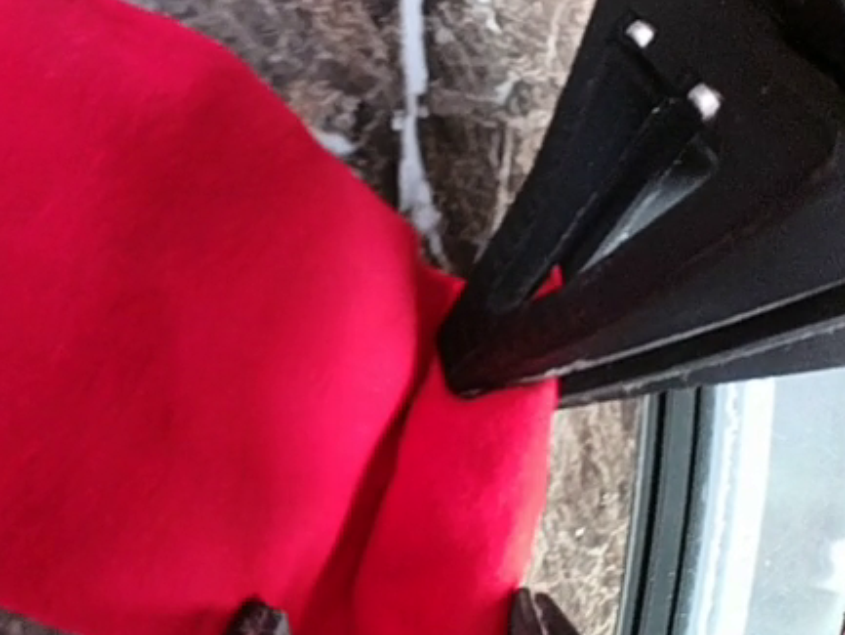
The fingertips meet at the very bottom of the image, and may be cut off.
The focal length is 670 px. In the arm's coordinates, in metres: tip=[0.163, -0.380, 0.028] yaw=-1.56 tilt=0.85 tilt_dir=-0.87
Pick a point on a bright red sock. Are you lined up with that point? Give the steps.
Bright red sock: at (110, 385)
Spot straight below the gripper: (387, 618)
Offset right in the picture ≈ -0.037 m
Offset up in the picture ≈ 0.037 m
Picture right, in the arm's axes = (cos(yaw), sin(yaw)) = (cos(-1.56), sin(-1.56)) = (0.011, -1.000)
Picture up, in the arm's axes = (-sin(yaw), cos(yaw)) = (1.000, 0.011)
Move = offset right × picture right + offset up × picture up = -0.037 × (0.011, -1.000) + 0.037 × (1.000, 0.011) = (0.037, 0.037) m
Goal = tip + move = (0.163, -0.380) + (0.037, 0.037) = (0.200, -0.343) m
Distance to move = √(0.037² + 0.037²) = 0.052 m
Lined up (within 0.02 m)? 0.052 ≥ 0.02, so no
